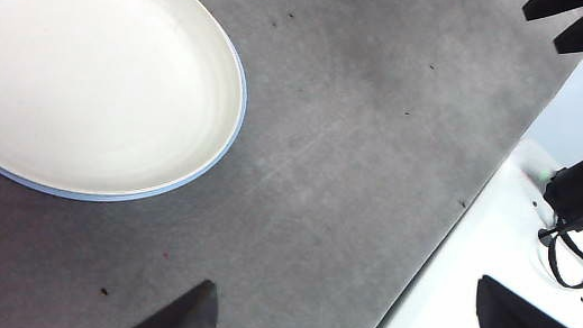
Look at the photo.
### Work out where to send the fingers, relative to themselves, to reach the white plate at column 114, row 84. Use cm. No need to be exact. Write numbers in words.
left seventeen centimetres; up zero centimetres; forward twenty-six centimetres

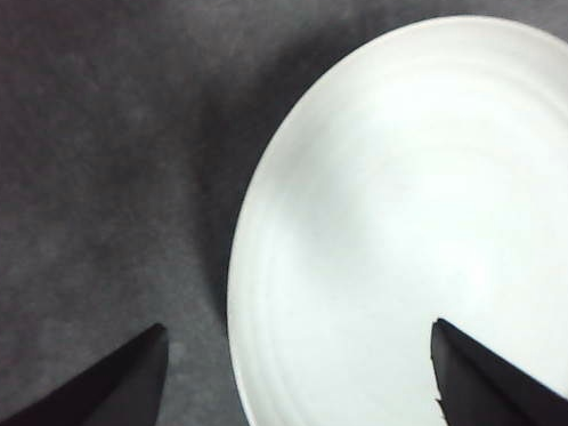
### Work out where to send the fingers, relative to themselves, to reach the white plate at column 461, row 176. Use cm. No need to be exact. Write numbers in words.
right seven centimetres; up one centimetre; forward eleven centimetres

